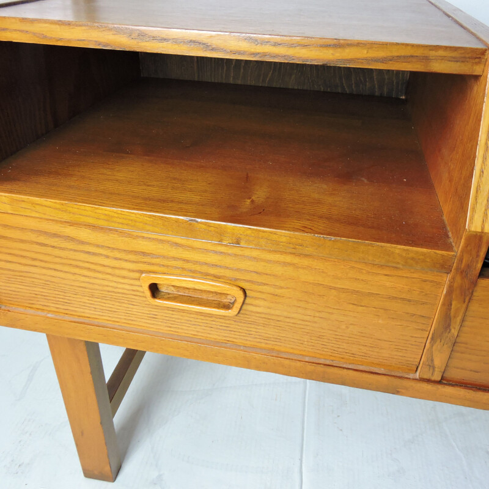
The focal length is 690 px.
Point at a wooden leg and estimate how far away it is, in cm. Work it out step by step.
Pixel: (87, 404)
Opposite edges: (69, 338), (107, 480)
Apparent size = √((107 − 69)² + (480 − 338)²) = 147 px
True size ≈ 18.4 cm
Distance from the camera = focal length × true size / apparent size = 690 × 18.4 / 147 = 86.4 cm
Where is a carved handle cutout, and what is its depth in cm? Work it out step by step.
Pixel: (193, 294)
Opposite edges: (143, 285), (243, 301)
Apparent size = √((243 − 143)² + (301 − 285)²) = 101 px
True size ≈ 10.1 cm
Distance from the camera = focal length × true size / apparent size = 690 × 10.1 / 101 = 69.0 cm
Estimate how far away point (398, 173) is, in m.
0.708
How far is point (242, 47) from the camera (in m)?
0.602
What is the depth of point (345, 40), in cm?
59.3
